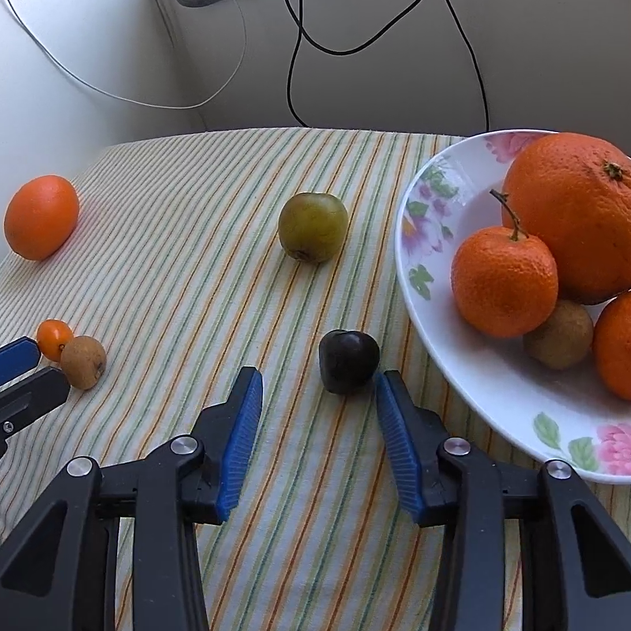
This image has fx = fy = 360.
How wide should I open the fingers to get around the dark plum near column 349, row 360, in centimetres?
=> 2.1 cm
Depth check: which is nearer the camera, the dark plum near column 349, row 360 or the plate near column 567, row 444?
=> The plate
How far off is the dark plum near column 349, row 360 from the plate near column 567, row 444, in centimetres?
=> 7.7 cm
